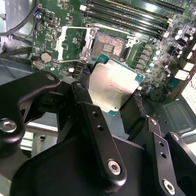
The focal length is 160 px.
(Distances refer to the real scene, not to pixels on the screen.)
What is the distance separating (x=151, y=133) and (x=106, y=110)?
61mm

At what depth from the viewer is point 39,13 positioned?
0.278m

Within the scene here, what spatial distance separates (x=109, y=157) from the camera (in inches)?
2.60

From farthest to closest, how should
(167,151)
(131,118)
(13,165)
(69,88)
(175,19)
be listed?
(175,19) → (131,118) → (69,88) → (167,151) → (13,165)

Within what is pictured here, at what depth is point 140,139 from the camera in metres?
0.108

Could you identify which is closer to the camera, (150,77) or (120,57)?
(120,57)

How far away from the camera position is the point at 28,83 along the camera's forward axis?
9.1 cm

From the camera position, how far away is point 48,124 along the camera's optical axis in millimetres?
231

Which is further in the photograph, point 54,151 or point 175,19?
point 175,19

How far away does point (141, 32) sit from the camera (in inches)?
11.43

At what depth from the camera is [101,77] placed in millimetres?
142

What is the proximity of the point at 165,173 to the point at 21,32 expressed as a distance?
339 millimetres

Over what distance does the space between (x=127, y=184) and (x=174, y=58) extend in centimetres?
30.9

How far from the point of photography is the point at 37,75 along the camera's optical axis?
101mm

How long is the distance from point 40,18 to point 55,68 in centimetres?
9.9

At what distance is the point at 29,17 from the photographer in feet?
0.814

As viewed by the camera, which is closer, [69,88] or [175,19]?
[69,88]

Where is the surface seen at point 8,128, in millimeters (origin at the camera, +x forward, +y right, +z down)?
(62, -35, 12)

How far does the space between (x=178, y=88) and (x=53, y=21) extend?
0.276 metres

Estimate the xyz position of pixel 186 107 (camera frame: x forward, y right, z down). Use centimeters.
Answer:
(29.7, 16.3, 1.8)

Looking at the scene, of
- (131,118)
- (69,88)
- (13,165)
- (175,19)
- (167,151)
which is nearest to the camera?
(13,165)

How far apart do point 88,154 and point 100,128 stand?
0.049 ft

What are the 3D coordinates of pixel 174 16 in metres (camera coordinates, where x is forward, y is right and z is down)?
(0.275, 0.132, -0.140)
